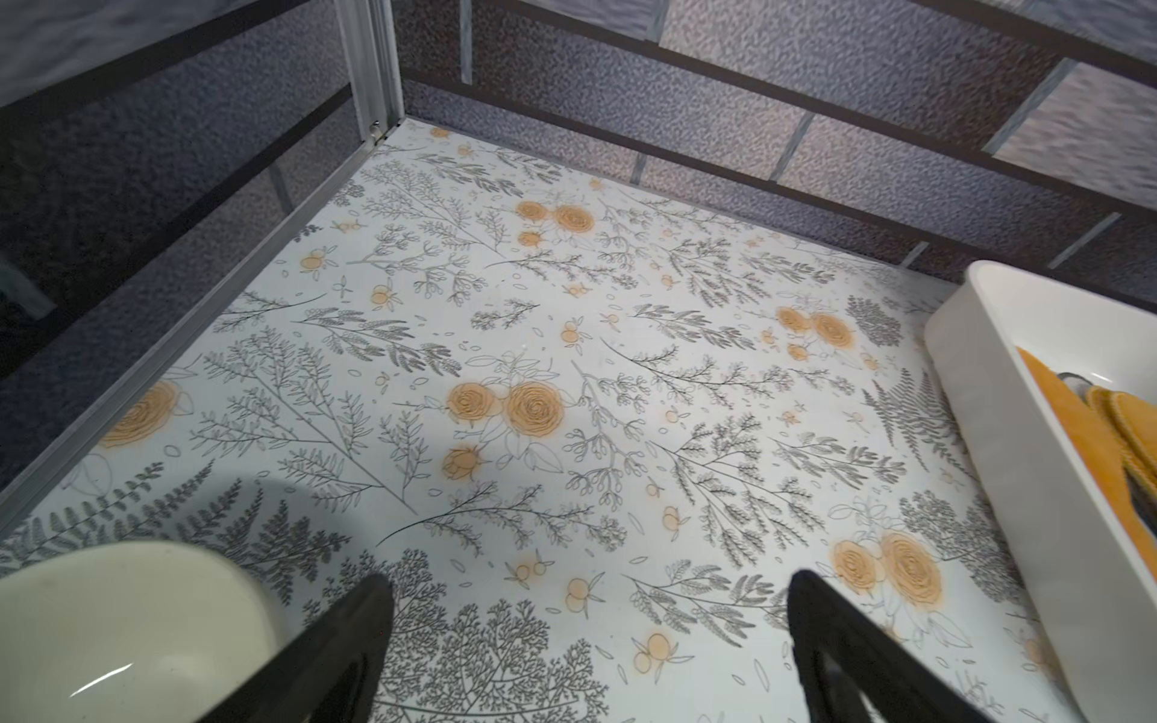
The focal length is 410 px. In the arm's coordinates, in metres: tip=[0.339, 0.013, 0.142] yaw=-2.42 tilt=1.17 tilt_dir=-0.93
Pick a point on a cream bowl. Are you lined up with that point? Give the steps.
Cream bowl: at (125, 632)
Where the gripper would land if it went straight down: (530, 655)
Gap right in the image ≈ -0.147 m
Gap up in the image ≈ 0.000 m
Image right, in the arm's axes = (cos(yaw), sin(yaw)) = (cos(-2.42), sin(-2.42)) = (-0.751, -0.661)
Image up, in the arm's axes = (-sin(yaw), cos(yaw)) = (0.661, -0.751)
Move = gap right · image right + gap up · image up = -0.147 · (-0.751, -0.661) + 0.000 · (0.661, -0.751) = (0.110, 0.097) m
New position = tip + move = (0.339, 0.013) + (0.110, 0.097) = (0.449, 0.110) m
Length of the move = √(0.110² + 0.097²) = 0.147 m
Lined up (within 0.02 m)? 0.147 ≥ 0.02, so no
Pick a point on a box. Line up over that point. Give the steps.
Box: at (1003, 387)
Where the gripper would land if it went straight down: (530, 655)
Gap right in the image ≈ 0.324 m
Gap up in the image ≈ 0.150 m
Image right, in the arm's axes = (cos(yaw), sin(yaw)) = (cos(-2.42), sin(-2.42)) = (-0.751, -0.661)
Image up, in the arm's axes = (-sin(yaw), cos(yaw)) = (0.661, -0.751)
Move = gap right · image right + gap up · image up = 0.324 · (-0.751, -0.661) + 0.150 · (0.661, -0.751) = (-0.144, -0.327) m
New position = tip + move = (0.339, 0.013) + (-0.144, -0.327) = (0.195, -0.314) m
Length of the move = √((-0.144)² + (-0.327)²) = 0.357 m
Lined up already (within 0.02 m)? 0.357 ≥ 0.02, so no
